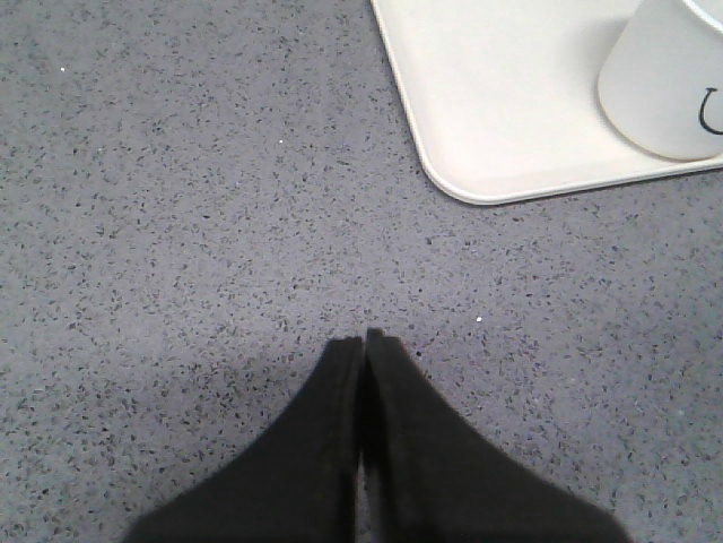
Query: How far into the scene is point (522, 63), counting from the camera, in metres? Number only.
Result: 0.345
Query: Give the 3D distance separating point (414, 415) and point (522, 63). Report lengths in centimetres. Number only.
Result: 31.1
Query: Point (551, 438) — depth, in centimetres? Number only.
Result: 24.7
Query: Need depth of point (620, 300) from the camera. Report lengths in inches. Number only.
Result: 11.0
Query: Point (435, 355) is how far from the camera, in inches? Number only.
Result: 10.2
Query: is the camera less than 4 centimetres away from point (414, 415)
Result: no
